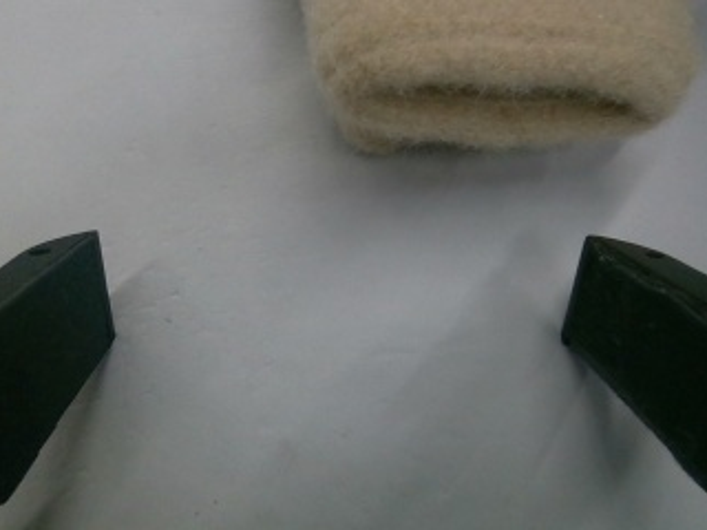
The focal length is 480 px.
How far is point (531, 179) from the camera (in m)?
0.114
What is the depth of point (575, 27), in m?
0.085
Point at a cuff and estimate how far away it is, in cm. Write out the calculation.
Position in the image: (502, 67)
Edge pixels: (317, 76), (692, 76)
Size in pixels = 692 − 317 = 375 px
Actual size ≈ 6.8 cm
Distance = focal length × actual size ÷ size in pixels = 480 × 6.8 ÷ 375 = 8.7 cm
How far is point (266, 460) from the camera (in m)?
0.087
